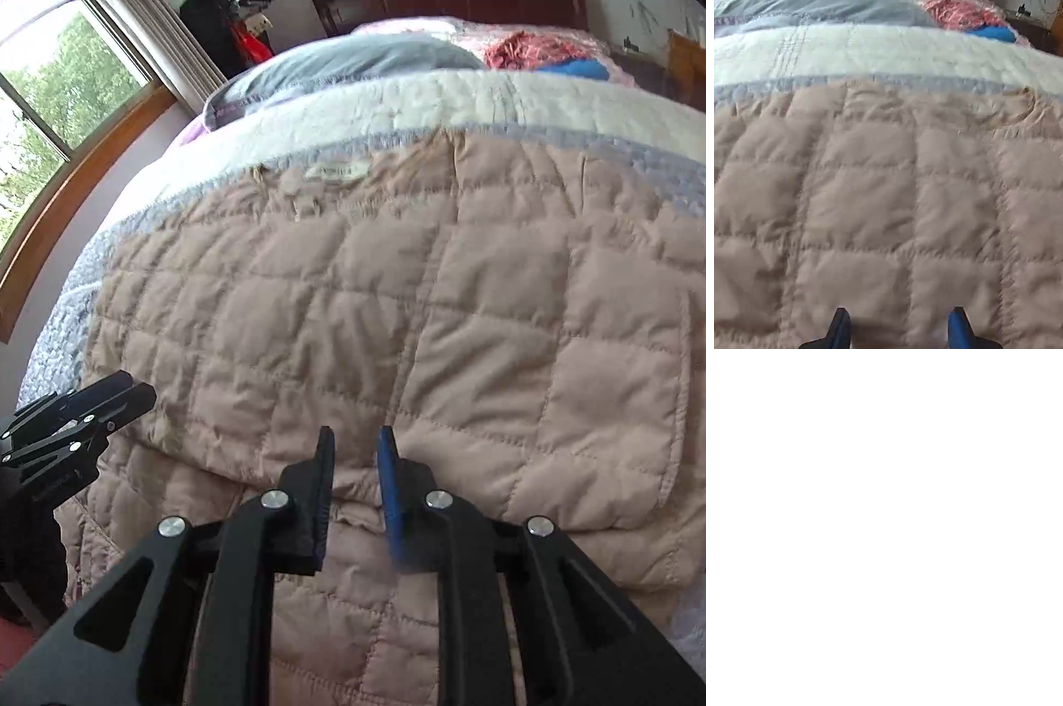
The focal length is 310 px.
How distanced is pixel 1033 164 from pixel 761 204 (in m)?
0.17

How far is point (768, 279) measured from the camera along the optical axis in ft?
0.41

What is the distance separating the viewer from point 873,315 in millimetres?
119

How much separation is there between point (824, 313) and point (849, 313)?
0.01 m

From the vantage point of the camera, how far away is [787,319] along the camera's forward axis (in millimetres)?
116

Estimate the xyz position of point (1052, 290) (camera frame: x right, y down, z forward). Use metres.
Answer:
(0.089, 0.059, 0.140)

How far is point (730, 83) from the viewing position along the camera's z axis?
12.47 inches

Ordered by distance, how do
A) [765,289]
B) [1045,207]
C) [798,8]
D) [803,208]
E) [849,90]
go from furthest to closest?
[798,8]
[849,90]
[1045,207]
[803,208]
[765,289]

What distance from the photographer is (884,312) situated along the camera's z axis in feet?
0.39

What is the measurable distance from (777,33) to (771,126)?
350mm

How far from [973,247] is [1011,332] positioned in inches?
1.82

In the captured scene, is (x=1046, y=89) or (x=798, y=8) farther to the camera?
(x=798, y=8)

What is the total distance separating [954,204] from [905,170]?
0.106ft

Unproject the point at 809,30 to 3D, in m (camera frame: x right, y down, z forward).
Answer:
(-0.127, -0.239, 0.452)

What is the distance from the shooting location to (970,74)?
36.9cm

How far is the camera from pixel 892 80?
32.7 cm

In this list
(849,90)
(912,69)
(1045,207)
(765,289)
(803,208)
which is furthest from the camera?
(912,69)

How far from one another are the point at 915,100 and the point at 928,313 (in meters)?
0.20

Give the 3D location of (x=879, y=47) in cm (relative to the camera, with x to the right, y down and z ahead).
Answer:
(-1.3, -17.9, 40.6)

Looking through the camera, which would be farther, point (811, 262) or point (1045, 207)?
point (1045, 207)

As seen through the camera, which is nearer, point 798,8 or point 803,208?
point 803,208

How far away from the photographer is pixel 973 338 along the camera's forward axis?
3.48 inches

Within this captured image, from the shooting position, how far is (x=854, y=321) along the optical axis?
0.383ft
